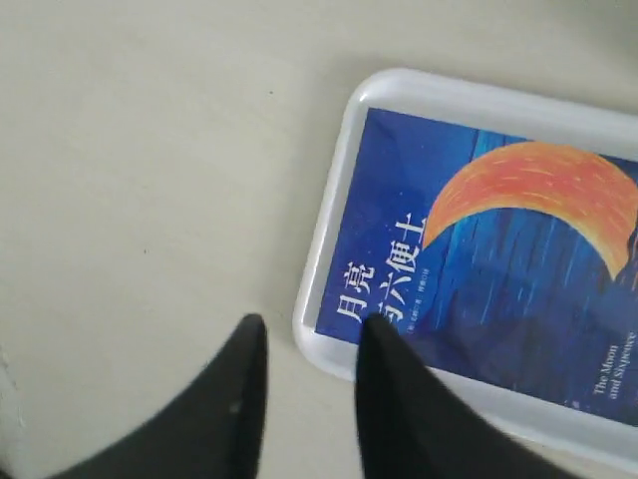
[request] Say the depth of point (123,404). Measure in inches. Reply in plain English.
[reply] It's about 13.5 inches away.
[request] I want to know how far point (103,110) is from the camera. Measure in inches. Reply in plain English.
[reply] Point (103,110) sits about 13.5 inches away.
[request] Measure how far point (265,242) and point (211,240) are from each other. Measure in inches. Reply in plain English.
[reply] ~1.5 inches
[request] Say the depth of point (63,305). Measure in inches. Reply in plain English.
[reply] I'd say 13.8 inches.
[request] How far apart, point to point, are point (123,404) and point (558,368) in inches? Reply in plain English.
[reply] About 11.2 inches.
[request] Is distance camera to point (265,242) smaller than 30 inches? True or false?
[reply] True
